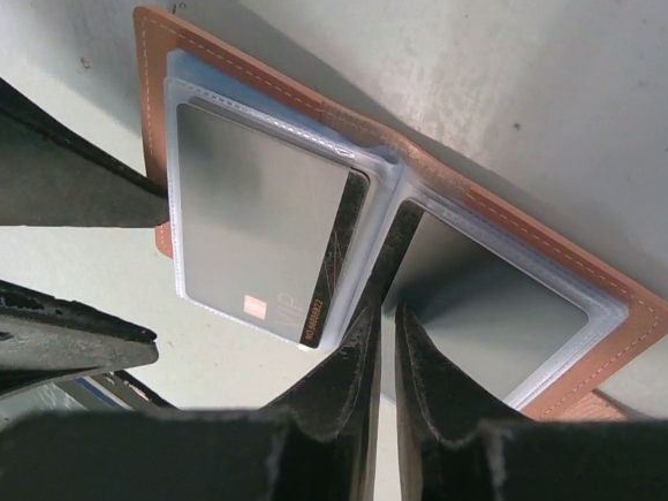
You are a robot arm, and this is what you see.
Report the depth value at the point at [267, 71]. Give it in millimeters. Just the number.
132
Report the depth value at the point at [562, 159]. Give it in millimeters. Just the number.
105
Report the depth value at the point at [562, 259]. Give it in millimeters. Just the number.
114
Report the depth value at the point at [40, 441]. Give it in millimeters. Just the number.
34
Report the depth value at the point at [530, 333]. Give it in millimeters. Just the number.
125
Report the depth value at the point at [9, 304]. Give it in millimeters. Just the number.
123
